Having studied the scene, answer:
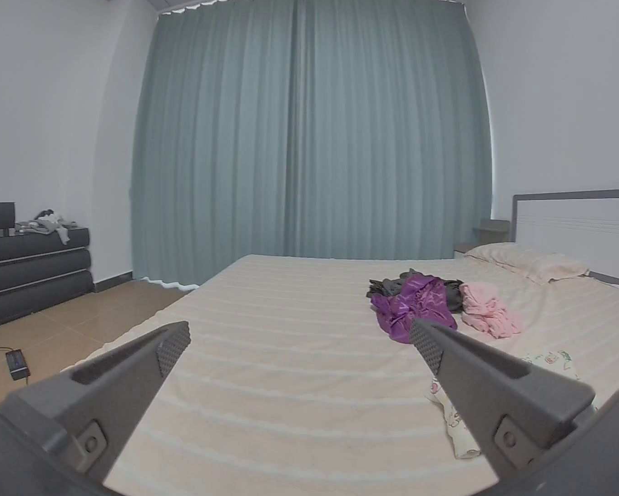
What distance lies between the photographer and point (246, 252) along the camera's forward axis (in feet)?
6.291

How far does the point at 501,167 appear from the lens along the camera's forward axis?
1.576m

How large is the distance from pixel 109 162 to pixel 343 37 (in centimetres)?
233.5

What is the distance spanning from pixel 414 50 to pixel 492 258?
181.4 cm

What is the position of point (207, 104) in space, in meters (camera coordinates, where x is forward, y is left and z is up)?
(1.690, 0.887, 1.223)

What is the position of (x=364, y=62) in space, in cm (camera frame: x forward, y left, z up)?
(157.5, -49.0, 152.9)

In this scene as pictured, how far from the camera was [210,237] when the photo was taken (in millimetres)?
1920

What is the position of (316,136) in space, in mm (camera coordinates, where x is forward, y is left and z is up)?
(1697, -63, 863)

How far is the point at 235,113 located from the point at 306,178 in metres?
0.836

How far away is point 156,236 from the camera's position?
1.935 meters

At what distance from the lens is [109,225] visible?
1641 mm

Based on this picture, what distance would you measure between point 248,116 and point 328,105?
66.2 centimetres

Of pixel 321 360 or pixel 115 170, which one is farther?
pixel 115 170

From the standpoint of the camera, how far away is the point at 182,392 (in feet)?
1.233

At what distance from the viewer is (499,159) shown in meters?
1.585

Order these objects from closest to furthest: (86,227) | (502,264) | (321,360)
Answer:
(321,360) → (502,264) → (86,227)

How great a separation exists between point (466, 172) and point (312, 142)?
1337 mm

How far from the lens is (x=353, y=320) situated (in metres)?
0.723

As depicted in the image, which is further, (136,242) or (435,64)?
(136,242)

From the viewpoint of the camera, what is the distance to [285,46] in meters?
1.561

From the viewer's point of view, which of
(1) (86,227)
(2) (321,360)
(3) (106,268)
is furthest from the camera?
(3) (106,268)

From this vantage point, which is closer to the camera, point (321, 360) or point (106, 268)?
point (321, 360)

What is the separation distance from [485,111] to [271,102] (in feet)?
6.294
